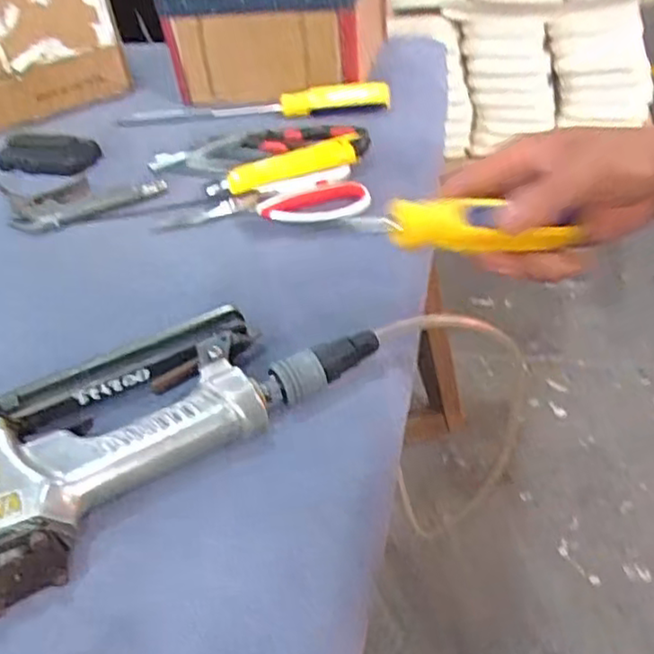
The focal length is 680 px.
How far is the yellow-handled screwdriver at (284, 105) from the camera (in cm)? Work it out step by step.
Edges: (118, 122), (390, 92)
Real span across the view ≈ 29.5 cm
Span in the image = sqrt((390 - 118)^2 + (122 - 92)^2) = 274 px
Depth = focal length * real span / span in the image = 680 * 29.5 / 274 = 73.2 cm
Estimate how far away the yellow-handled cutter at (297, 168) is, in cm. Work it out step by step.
Edges: (207, 188), (369, 144)
Real span across the view ≈ 15.1 cm
Span in the image = sqrt((369 - 207)^2 + (188 - 144)^2) = 168 px
Depth = focal length * real span / span in the image = 680 * 15.1 / 168 = 61.1 cm
